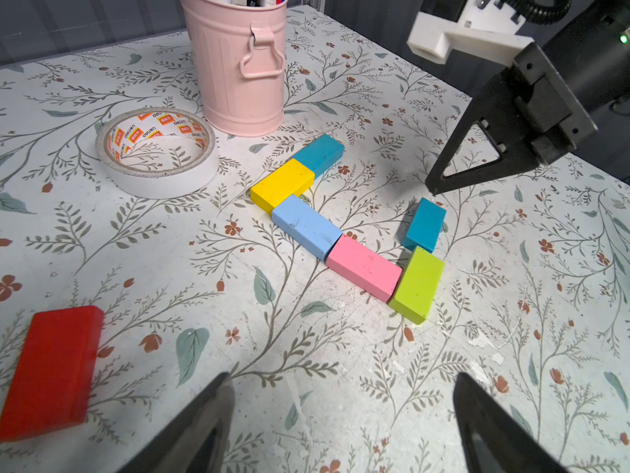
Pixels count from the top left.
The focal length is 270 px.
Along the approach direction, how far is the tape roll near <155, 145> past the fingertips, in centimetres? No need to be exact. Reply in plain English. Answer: Along where the gripper points, the separation between its tips and the tape roll near <155, 145> is 21 centimetres.
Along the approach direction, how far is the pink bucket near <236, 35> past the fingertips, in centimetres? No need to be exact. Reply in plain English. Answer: Along where the gripper points, the separation between its tips and the pink bucket near <236, 35> is 21 centimetres.
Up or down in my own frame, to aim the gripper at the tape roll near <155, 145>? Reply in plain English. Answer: For pointing at the tape roll near <155, 145>, the required vertical shift in the gripper's frame is up.
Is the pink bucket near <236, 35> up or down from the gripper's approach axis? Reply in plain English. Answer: To aim directly at the pink bucket near <236, 35>, the end effector must shift, in its own frame, up.
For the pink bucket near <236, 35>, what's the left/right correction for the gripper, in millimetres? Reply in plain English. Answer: The side offset from the fingertips to the pink bucket near <236, 35> works out to 90 millimetres to the left.
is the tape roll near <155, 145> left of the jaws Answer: yes
